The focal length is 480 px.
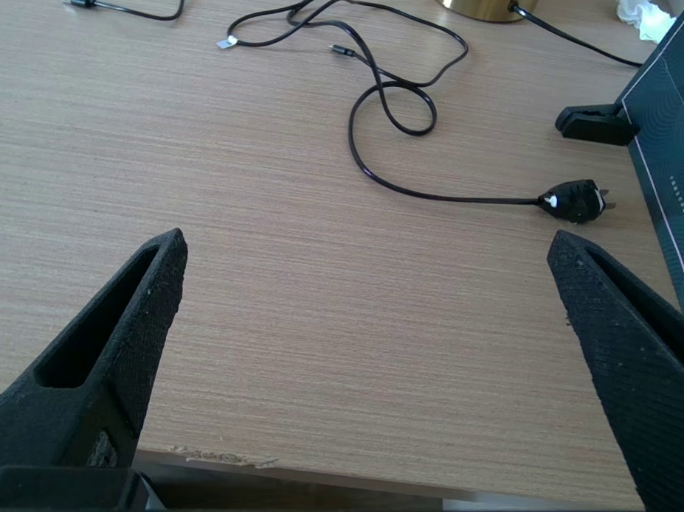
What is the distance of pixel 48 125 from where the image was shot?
34.2 cm

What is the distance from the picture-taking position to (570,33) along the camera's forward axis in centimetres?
48.9

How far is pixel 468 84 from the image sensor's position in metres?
0.42

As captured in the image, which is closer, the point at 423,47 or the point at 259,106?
the point at 259,106

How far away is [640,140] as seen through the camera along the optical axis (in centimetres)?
38.9

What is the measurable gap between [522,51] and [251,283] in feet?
1.16

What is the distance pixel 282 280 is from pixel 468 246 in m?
0.13

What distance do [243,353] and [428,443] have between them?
0.11m

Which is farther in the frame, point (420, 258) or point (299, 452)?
point (420, 258)

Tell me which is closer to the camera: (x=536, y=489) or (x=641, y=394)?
(x=641, y=394)

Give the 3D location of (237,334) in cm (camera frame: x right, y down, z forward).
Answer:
(-6.1, 4.5, 27.3)

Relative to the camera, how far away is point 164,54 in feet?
1.31

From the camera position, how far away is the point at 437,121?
1.288ft

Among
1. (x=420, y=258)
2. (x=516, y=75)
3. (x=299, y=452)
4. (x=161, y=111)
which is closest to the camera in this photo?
(x=299, y=452)

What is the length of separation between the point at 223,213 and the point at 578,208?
247 millimetres

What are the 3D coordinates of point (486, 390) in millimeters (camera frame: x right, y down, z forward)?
(82, 76, 274)

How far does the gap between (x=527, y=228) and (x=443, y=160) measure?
3.17 inches

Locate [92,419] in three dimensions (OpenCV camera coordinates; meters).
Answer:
(-0.038, 0.025, 0.071)

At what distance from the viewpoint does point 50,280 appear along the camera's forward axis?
0.28 meters

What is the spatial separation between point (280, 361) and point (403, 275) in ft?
0.32

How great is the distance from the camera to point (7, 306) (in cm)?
26.6

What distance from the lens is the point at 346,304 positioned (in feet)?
0.96

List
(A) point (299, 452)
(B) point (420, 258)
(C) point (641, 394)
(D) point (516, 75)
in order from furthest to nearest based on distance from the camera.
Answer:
1. (D) point (516, 75)
2. (B) point (420, 258)
3. (A) point (299, 452)
4. (C) point (641, 394)
